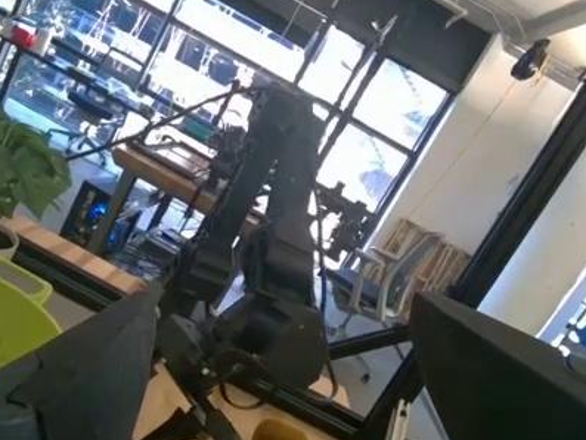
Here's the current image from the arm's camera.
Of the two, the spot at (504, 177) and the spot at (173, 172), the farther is the spot at (504, 177).
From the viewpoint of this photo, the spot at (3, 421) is 0.05 m away.
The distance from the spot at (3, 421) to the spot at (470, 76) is 4.35 m.
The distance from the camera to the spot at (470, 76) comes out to 3.98 m.
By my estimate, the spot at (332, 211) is 2.58 m from the camera.
